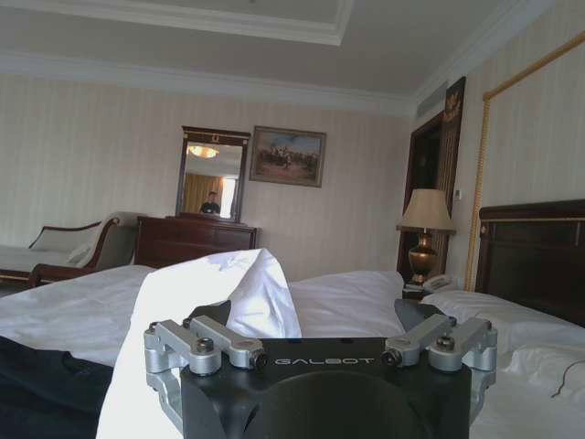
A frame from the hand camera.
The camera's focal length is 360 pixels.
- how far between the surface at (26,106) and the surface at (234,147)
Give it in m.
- 2.27 m.
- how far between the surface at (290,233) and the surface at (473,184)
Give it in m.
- 1.95 m.
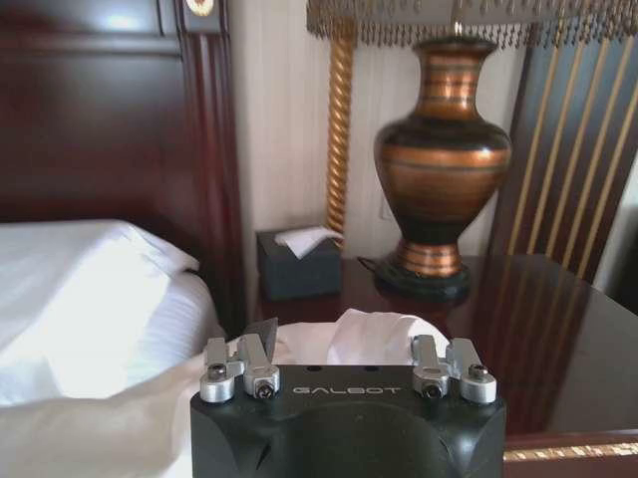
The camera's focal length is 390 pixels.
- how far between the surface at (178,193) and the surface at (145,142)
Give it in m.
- 0.12 m.
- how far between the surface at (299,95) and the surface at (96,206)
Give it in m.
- 0.49 m.
